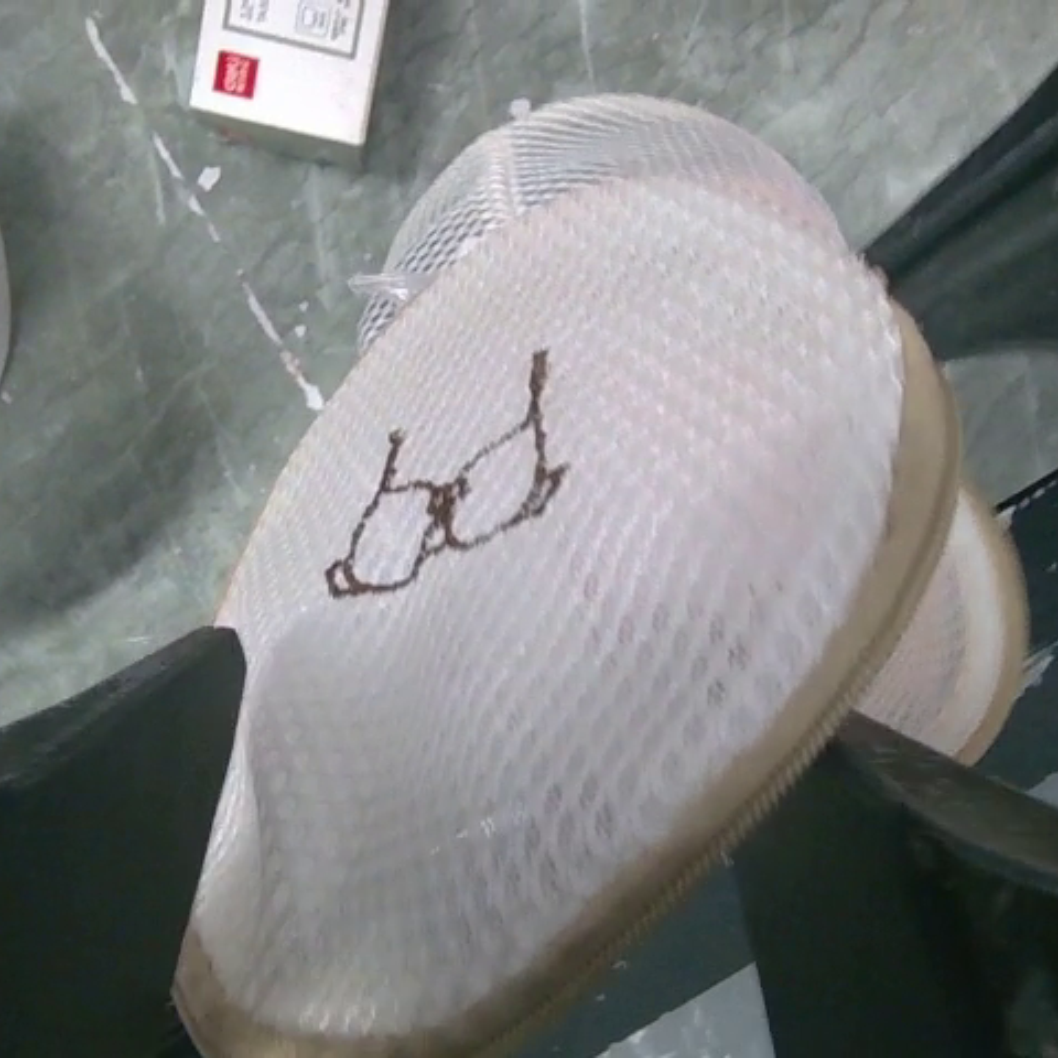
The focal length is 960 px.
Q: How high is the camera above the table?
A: About 14.0 inches
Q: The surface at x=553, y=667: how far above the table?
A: About 9.8 inches
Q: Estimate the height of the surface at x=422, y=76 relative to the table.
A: About 0.0 inches
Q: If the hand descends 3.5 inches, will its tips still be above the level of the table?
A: Yep
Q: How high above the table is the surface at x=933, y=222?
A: About 8.2 inches
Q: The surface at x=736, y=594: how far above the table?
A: About 10.3 inches
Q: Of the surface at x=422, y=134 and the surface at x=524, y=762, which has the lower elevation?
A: The surface at x=422, y=134
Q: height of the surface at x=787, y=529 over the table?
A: About 10.3 inches
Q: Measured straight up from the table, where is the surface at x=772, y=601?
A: About 10.4 inches
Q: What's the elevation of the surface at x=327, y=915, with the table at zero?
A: About 9.7 inches
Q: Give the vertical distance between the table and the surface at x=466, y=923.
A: About 10.3 inches
